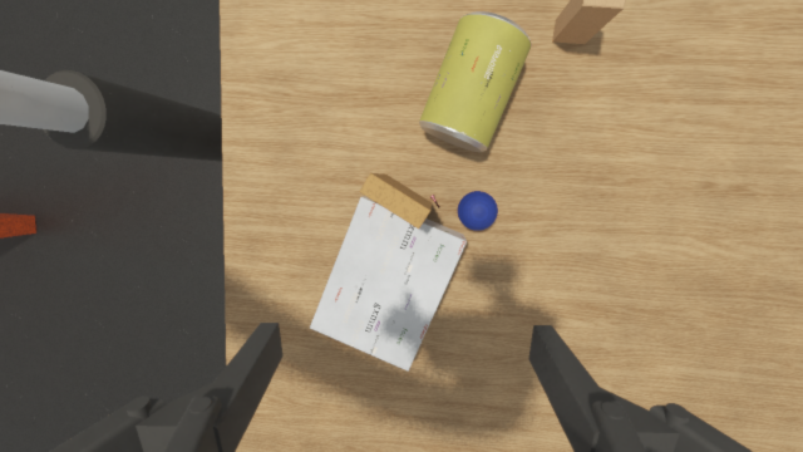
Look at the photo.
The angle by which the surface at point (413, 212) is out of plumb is 90 deg.
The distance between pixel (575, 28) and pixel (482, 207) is 190mm.
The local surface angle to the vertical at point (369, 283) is 90 deg.
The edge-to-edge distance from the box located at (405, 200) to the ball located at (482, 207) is 28mm.
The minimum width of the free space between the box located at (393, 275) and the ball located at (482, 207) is 10mm.
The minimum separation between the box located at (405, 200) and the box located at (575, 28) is 210mm.
